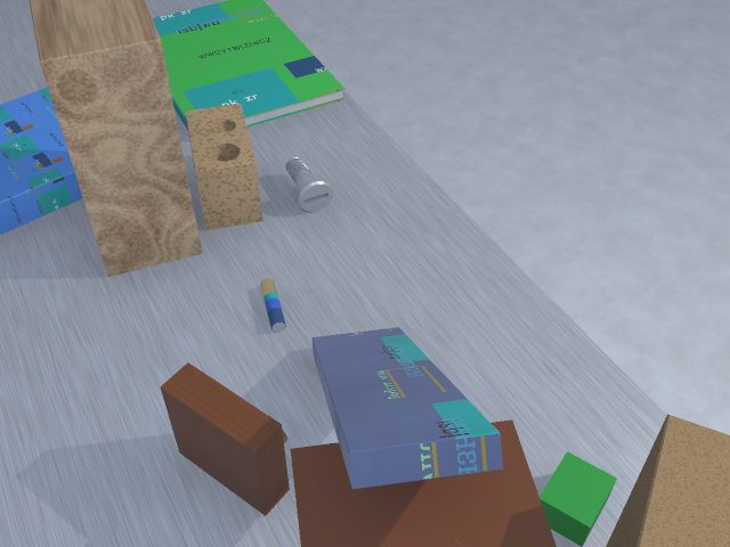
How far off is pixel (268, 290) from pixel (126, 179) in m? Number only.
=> 0.124
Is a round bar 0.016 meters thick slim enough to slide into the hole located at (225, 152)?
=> Yes.
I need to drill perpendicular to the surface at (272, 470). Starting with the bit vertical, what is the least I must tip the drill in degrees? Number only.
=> 90
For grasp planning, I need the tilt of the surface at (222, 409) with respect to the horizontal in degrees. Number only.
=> 0
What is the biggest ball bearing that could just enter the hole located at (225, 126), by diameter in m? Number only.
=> 0.016
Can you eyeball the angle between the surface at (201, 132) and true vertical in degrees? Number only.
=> 90
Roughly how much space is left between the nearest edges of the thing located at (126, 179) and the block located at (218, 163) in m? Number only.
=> 0.009
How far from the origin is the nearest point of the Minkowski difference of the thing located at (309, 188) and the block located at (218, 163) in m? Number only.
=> 0.027
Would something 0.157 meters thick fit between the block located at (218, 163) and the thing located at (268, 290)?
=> No.
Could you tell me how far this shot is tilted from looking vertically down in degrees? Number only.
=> 45
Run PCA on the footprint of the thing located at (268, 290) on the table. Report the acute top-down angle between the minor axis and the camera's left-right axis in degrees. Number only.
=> 16
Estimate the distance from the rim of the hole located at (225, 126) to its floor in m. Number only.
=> 0.006
